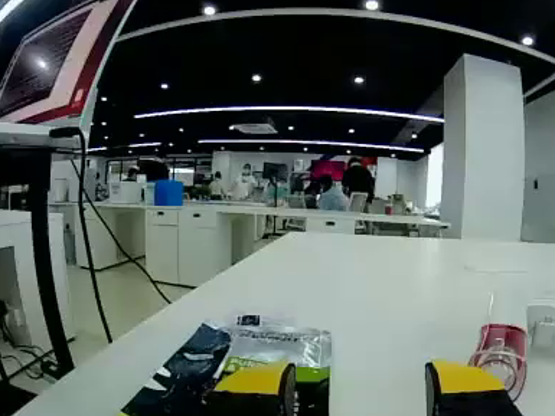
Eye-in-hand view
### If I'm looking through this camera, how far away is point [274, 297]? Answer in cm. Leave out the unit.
42

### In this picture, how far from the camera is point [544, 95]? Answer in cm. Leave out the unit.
220

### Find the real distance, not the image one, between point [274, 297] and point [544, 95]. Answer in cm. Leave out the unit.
362

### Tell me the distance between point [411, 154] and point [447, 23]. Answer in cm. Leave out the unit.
270

